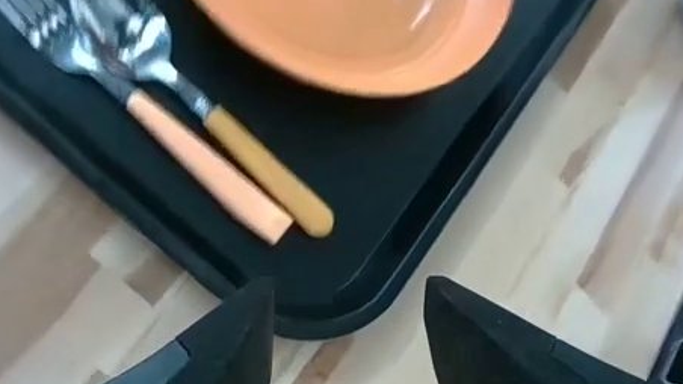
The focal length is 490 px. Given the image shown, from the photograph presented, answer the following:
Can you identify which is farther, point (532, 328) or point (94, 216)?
point (94, 216)

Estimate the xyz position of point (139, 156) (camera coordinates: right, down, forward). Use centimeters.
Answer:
(-11.1, -1.9, 26.4)

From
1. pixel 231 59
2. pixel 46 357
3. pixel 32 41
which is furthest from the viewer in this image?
pixel 231 59

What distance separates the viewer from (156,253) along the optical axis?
25.9cm

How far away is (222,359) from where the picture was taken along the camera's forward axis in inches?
2.56

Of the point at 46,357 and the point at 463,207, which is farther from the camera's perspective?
the point at 463,207

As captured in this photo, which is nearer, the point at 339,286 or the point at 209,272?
the point at 209,272

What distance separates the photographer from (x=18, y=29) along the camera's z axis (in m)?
0.252

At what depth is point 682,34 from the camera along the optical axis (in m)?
0.480

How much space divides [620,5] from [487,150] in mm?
232

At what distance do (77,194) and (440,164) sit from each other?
0.737ft

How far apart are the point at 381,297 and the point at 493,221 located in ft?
0.379

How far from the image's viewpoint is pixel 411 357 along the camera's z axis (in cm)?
30.6

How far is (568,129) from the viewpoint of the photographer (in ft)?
1.309

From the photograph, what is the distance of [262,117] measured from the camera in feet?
0.973

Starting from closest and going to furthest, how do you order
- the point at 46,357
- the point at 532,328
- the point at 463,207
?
the point at 532,328 → the point at 46,357 → the point at 463,207

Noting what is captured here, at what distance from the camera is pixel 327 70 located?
297 mm

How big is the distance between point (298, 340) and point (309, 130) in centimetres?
12.7

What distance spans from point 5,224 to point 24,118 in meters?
0.054

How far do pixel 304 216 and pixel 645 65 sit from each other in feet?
1.165

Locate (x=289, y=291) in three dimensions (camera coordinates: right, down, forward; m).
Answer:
(-0.031, 0.058, 0.281)

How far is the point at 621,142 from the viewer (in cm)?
41.9

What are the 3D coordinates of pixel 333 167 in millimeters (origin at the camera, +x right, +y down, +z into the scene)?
(-6, -15, 309)
